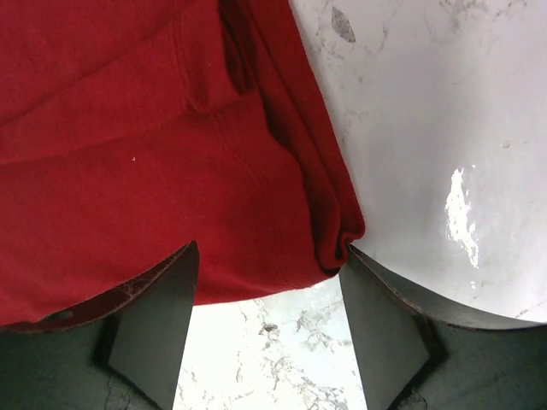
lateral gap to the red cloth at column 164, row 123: 0.046 m left
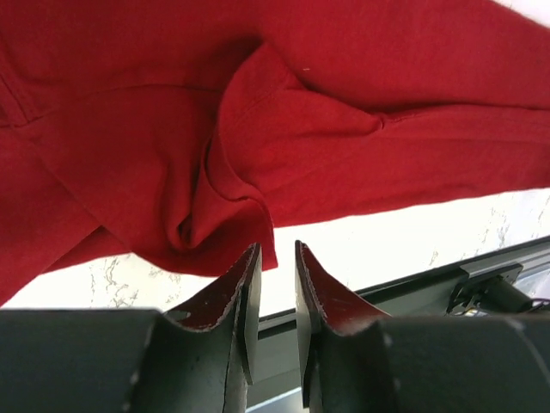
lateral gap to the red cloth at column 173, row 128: 0.056 m left
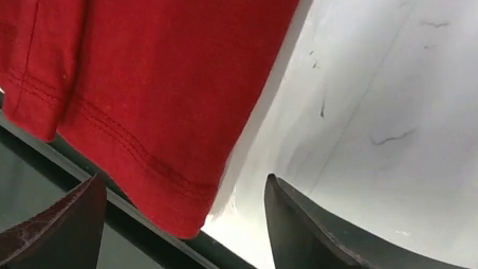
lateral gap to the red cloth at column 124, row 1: 0.023 m left
